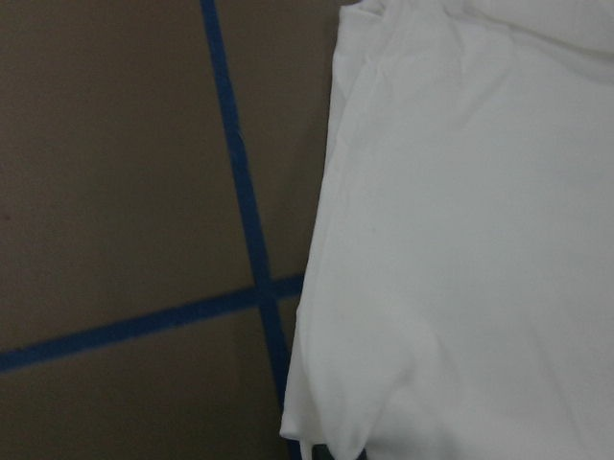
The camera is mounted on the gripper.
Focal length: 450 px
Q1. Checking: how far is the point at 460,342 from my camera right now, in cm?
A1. around 21.9 cm

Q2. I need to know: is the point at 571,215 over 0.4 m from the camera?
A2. no

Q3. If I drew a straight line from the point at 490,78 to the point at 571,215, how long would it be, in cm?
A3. around 9.5 cm

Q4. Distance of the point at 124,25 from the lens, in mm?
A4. around 287 mm

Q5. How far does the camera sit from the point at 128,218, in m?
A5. around 0.242 m

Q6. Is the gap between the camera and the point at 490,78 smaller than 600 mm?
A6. yes

